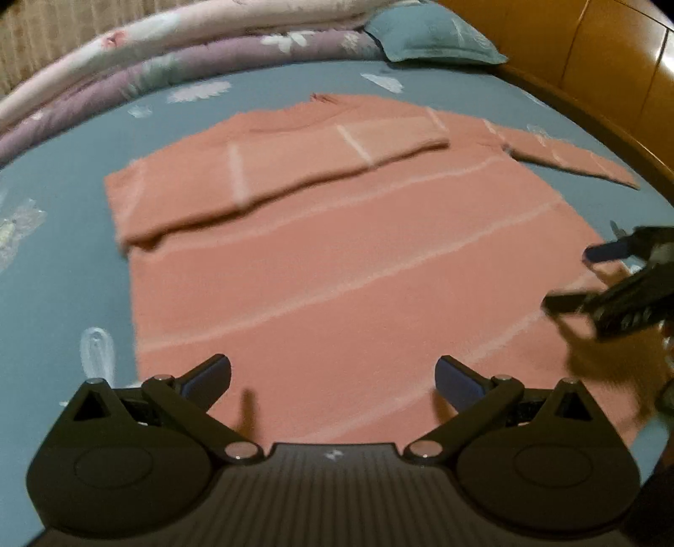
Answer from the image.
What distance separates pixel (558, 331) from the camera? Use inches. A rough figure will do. 8
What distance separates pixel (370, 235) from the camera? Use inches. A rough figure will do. 10
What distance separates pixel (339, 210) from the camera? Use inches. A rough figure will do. 11
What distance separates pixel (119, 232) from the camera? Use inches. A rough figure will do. 9
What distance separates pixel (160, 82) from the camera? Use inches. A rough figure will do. 22
